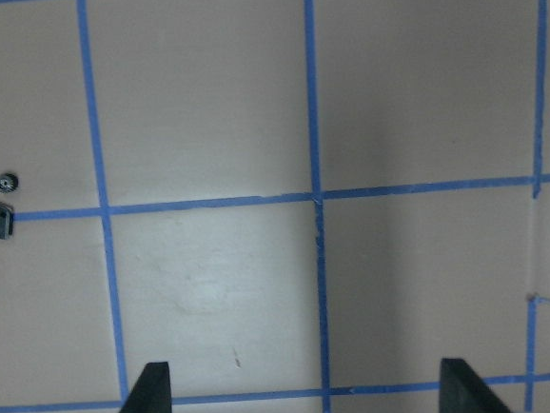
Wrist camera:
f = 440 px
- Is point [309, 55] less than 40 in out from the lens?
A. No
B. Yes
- B. Yes
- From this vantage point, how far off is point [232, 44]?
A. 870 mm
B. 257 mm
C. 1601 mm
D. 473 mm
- D. 473 mm
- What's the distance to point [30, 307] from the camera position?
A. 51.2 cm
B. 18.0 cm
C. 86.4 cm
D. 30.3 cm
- A. 51.2 cm
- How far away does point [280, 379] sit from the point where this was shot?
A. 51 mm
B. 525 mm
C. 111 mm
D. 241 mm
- B. 525 mm
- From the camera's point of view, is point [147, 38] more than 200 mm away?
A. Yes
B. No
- A. Yes
